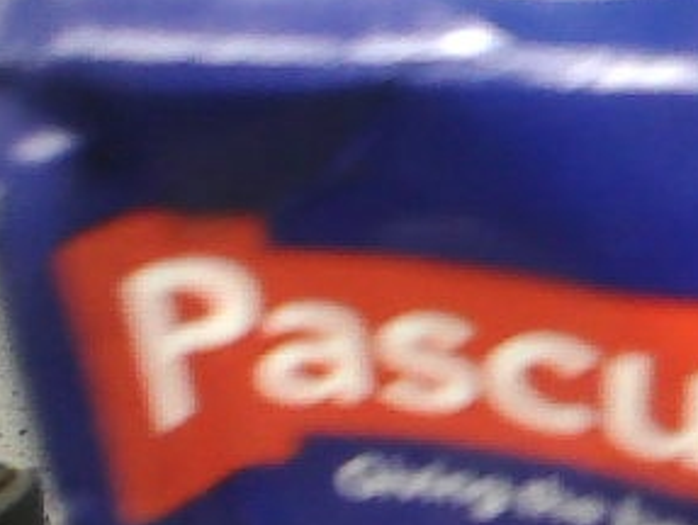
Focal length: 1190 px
From the camera's point of view, is the point at 618,86 more than 2.8 centimetres away? (yes/no)
yes
Report the depth value at the point at 334,322. Measure in cm. No need to be exact.
about 6 centimetres
Depth to the point at 115,341, please. Measure in cm. No need to be exact.
about 6 centimetres
